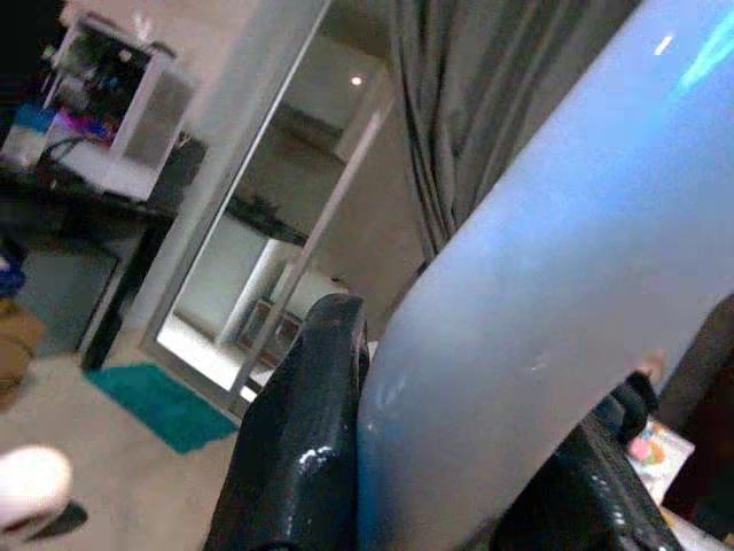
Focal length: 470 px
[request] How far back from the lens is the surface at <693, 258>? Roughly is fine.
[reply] Maybe 6 cm.
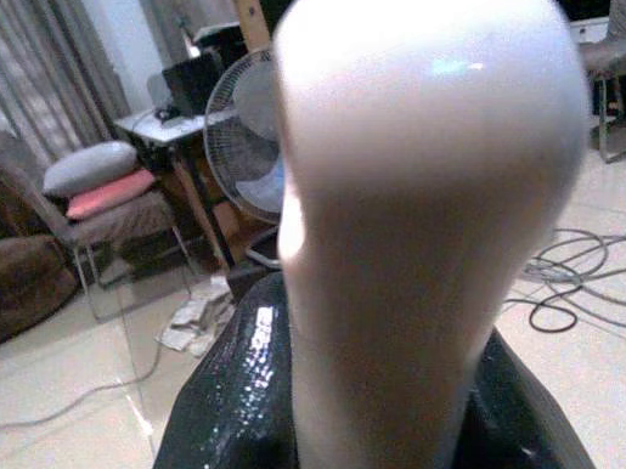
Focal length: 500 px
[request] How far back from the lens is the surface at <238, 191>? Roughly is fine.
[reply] Maybe 116 cm.
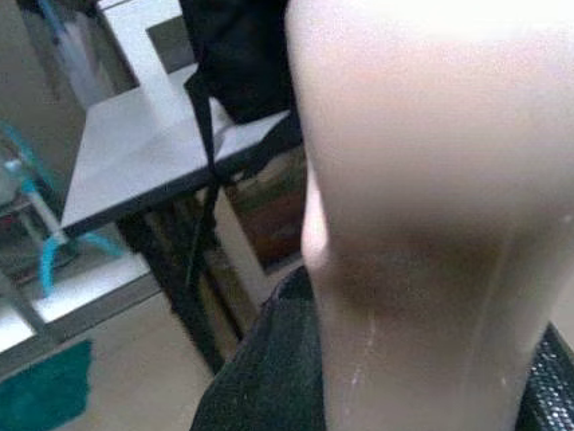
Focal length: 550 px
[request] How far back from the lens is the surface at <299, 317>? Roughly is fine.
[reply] Maybe 7 cm.
